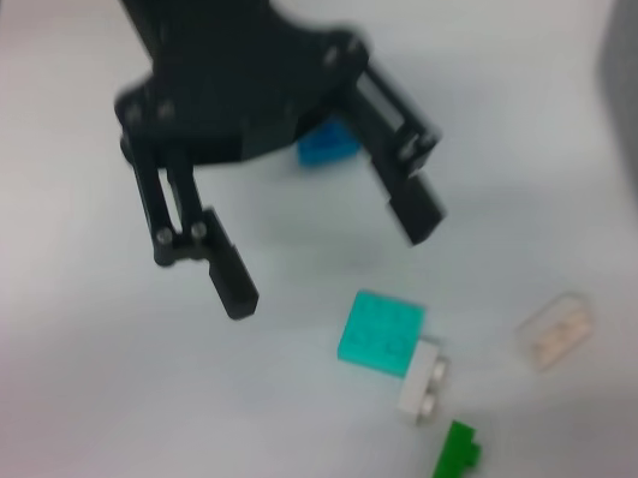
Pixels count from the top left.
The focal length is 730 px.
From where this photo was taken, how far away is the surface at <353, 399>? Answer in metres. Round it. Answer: 0.31 m
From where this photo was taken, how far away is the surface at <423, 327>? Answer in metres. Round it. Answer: 0.32 m
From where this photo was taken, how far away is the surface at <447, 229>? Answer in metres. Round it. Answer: 0.35 m
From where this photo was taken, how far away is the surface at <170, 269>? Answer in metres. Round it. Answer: 0.35 m
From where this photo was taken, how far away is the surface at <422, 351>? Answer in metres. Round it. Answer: 0.30 m
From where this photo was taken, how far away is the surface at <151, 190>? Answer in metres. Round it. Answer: 0.22 m
